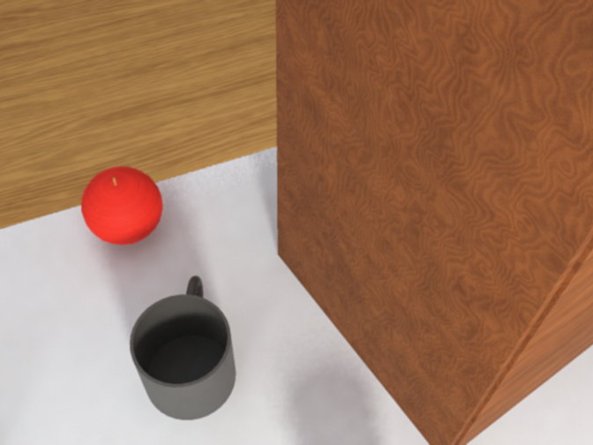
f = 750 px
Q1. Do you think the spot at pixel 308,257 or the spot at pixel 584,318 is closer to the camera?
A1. The spot at pixel 584,318.

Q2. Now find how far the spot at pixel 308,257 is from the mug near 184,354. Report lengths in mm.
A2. 157 millimetres.

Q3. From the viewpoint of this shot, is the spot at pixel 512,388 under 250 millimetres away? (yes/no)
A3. No.

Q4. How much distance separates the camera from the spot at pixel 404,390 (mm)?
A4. 689 millimetres.

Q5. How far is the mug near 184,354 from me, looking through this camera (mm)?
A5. 746 millimetres.

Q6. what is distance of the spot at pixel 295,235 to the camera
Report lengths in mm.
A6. 734 millimetres.

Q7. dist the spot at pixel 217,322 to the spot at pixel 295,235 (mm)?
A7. 113 millimetres.

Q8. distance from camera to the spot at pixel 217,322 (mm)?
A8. 706 millimetres.

